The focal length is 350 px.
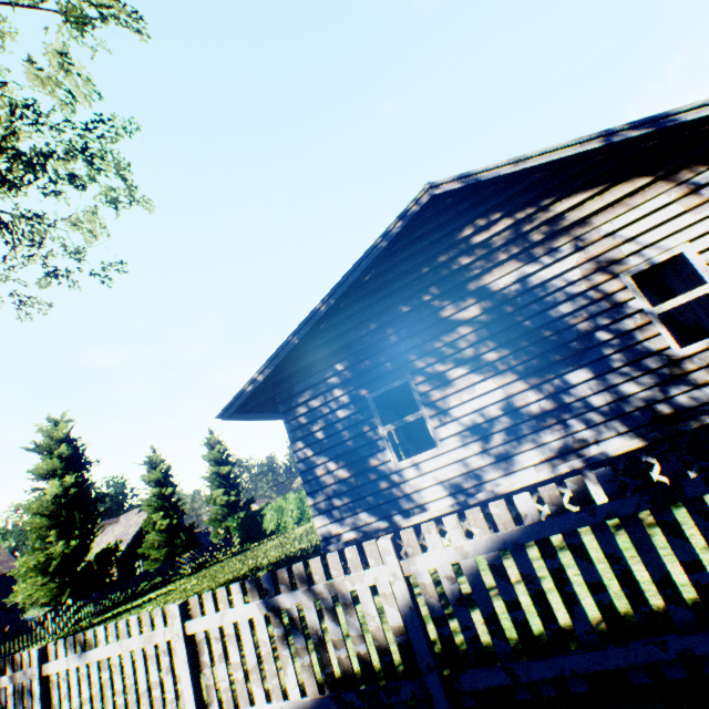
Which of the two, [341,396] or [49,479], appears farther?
[49,479]

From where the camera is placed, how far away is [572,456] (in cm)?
587

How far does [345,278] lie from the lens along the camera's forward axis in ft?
24.3

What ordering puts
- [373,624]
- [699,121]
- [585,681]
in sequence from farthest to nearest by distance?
[699,121], [373,624], [585,681]

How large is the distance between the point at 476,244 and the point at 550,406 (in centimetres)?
336

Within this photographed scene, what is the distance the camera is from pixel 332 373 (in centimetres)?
785

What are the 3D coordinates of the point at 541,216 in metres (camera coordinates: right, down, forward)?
(3.52, -2.60, 6.68)

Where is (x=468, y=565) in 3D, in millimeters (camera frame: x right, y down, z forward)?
(873, 1622, 2725)

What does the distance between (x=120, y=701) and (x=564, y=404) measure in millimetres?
7111

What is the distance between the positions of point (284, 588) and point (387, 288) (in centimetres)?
583

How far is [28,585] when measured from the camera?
21219 millimetres

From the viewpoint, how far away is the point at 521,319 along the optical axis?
21.4 feet

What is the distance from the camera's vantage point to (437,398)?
22.6 ft

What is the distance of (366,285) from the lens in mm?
7887

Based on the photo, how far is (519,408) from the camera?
629cm

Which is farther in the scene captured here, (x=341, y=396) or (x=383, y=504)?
(x=341, y=396)

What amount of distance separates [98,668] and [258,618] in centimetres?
240

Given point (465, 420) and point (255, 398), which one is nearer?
point (465, 420)

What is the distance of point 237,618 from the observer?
339 cm

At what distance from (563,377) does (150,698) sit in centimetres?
699

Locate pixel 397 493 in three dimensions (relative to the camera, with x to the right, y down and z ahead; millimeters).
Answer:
(828, 2698, 6879)

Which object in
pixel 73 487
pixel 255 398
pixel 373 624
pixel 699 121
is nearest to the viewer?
pixel 373 624

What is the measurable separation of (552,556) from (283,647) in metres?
2.48
